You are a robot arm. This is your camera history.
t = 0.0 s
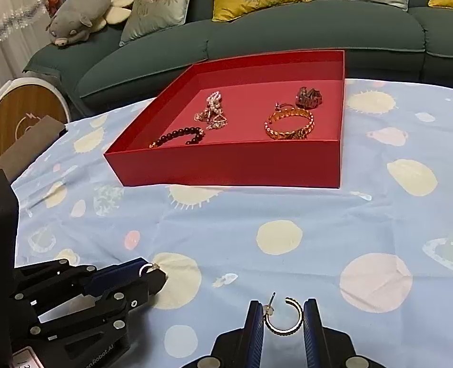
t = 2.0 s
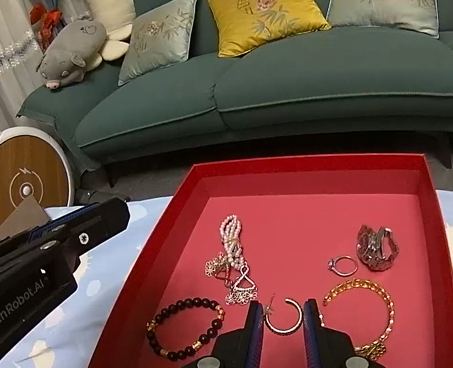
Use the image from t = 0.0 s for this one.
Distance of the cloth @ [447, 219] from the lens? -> 17.7 cm
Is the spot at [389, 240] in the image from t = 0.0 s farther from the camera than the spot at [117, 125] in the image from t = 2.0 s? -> nope
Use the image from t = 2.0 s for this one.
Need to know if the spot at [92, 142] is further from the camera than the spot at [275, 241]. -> yep
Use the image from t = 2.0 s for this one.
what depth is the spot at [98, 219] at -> 13.5 cm
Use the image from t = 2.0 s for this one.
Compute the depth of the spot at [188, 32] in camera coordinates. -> 115.7 cm
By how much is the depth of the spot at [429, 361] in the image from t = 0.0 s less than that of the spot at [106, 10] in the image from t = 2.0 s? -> 131.2 cm
